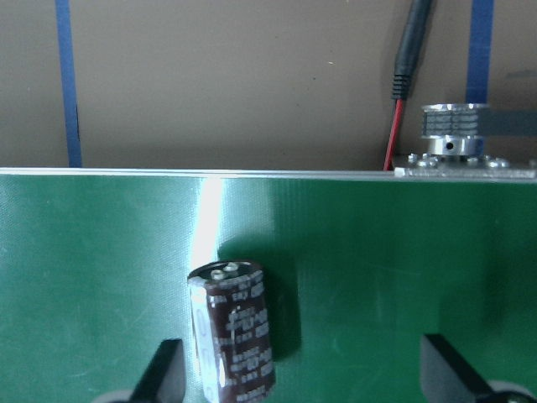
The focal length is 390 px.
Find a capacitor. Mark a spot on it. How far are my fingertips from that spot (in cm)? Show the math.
Where the fingertips would meet: at (299, 344), depth ≈ 16.0 cm
Capacitor: at (230, 318), depth ≈ 15.4 cm
Forward = object depth - fingertip depth = 15.4 - 16.0 = -0.6 cm
Right of the fingertips ≈ -2.8 cm
Down from the fingertips ≈ -1.2 cm
Straight-line distance = √(forward² + right² + down²) = √((-0.6)² + (-2.8)² + (-1.2)²) = 3.1 cm
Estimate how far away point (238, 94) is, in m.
0.226
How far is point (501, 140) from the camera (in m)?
0.194
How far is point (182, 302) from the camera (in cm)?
18.6
